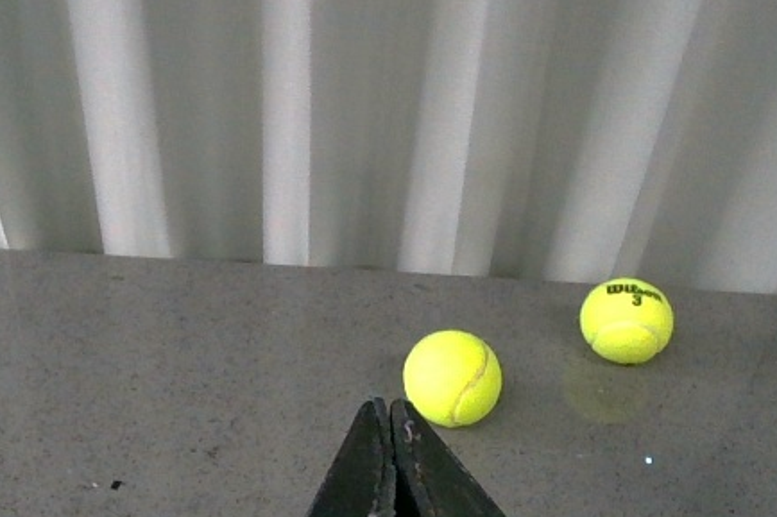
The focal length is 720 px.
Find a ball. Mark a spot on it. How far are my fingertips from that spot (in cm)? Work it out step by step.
Where the fingertips would meet: pixel (373, 429), depth ≈ 10.2 cm
Ball: pixel (452, 374), depth ≈ 46.8 cm
Ahead = object depth - fingertip depth = 46.8 - 10.2 = 36.6 cm
Right of the fingertips ≈ 8.4 cm
Down from the fingertips ≈ 4.1 cm
Total distance = √(ahead² + right² + down²) = √(36.6² + 8.4² + 4.1²) = 37.8 cm
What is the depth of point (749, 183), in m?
0.625
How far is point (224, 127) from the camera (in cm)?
62.9
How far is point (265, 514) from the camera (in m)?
0.426
